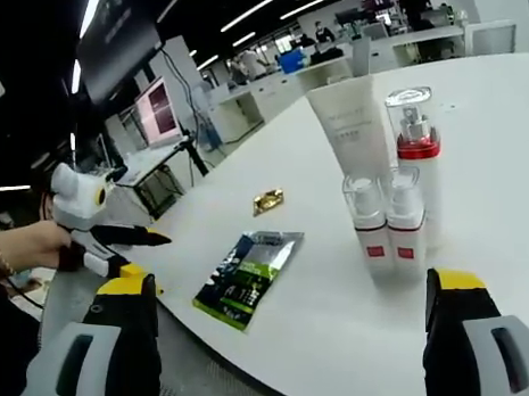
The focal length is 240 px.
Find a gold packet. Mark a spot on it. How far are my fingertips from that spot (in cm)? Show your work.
Where the fingertips would meet: pixel (310, 267), depth ≈ 12.8 cm
Gold packet: pixel (266, 201), depth ≈ 46.1 cm
Ahead = object depth - fingertip depth = 46.1 - 12.8 = 33.3 cm
Right of the fingertips ≈ -5.6 cm
Down from the fingertips ≈ 0.8 cm
Straight-line distance = √(ahead² + right² + down²) = √(33.3² + (-5.6)² + 0.8²) = 33.8 cm
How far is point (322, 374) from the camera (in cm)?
15.5
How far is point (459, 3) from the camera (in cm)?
352.7
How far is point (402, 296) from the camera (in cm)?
19.4
